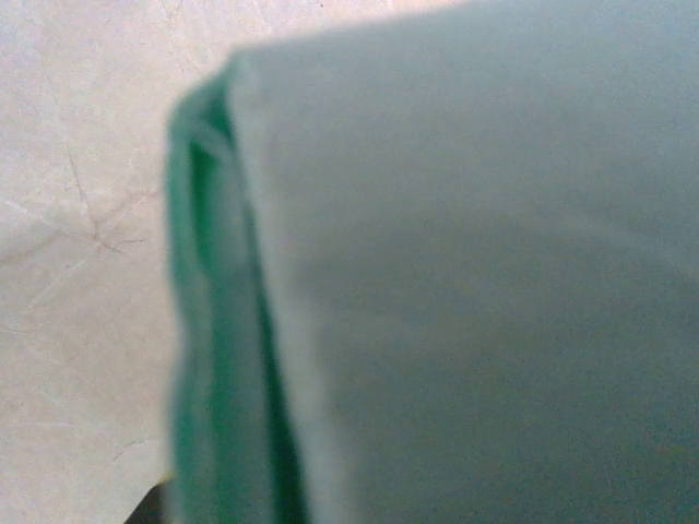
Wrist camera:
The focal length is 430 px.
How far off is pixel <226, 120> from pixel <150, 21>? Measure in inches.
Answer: 1.5
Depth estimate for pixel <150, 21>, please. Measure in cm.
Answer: 13.9
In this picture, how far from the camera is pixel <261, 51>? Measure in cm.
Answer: 17.2
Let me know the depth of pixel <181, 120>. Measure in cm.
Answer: 14.9
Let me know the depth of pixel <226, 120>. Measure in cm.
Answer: 15.6
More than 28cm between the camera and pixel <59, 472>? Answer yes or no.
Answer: No.
